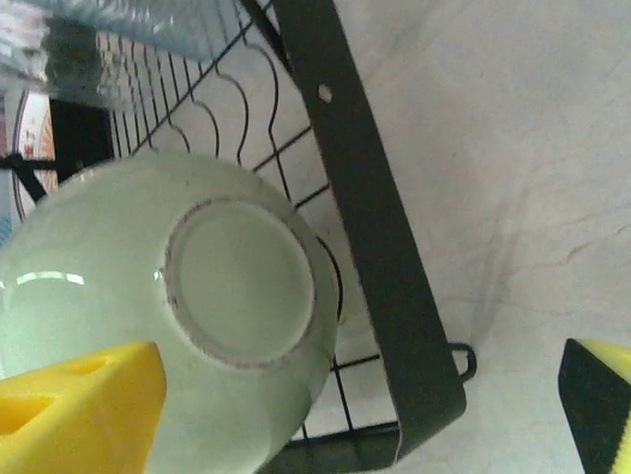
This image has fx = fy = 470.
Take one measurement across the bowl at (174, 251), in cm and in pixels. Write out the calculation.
Physical size ≈ 13.7 cm
Opposite edges: (21, 227), (322, 387)
Apparent size = sqrt((322 - 21)^2 + (387 - 227)^2) = 341 px
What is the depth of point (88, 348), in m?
0.152
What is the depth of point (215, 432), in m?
0.168
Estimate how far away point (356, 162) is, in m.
0.212
